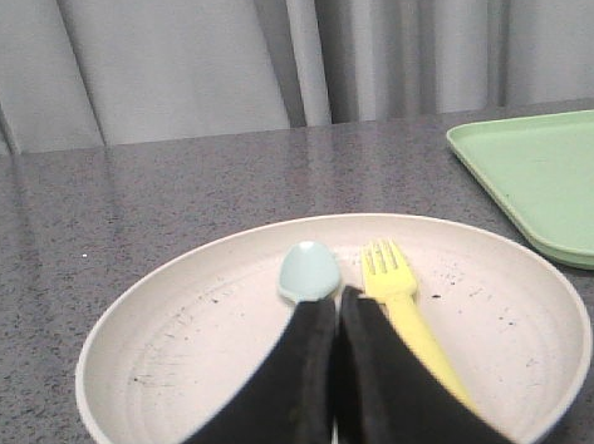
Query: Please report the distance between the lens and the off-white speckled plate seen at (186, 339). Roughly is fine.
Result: It's about 29 cm away.
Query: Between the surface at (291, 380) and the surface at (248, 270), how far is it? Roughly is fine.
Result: Looks like 25 cm.
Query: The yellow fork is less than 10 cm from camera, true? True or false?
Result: false
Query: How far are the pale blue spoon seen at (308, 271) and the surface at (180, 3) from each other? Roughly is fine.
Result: It's about 38 cm.
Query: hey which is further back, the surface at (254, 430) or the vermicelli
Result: This photo doesn't show any vermicelli.
